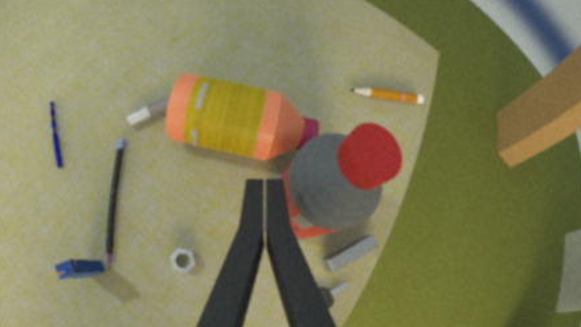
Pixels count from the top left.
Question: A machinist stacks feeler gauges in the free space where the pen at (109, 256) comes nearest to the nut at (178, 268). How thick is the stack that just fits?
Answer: 5.4 cm

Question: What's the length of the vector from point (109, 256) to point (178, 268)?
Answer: 6.4 cm

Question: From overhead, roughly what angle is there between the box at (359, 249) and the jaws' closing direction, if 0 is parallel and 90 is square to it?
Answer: 22°

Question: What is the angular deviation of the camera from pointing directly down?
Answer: 25°

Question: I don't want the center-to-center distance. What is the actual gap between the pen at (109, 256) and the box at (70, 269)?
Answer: 0.5 cm

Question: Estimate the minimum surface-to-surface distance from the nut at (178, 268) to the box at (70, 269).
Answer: 6.6 cm

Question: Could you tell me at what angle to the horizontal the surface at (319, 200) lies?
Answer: 57°

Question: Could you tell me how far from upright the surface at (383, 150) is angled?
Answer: 90°

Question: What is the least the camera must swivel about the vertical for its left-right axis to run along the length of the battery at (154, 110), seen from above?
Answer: 35°

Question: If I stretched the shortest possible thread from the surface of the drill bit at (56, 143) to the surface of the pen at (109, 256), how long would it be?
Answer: 6.4 cm

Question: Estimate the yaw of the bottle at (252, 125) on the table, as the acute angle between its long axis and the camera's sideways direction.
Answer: 7°

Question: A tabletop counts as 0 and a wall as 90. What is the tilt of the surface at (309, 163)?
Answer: 58°

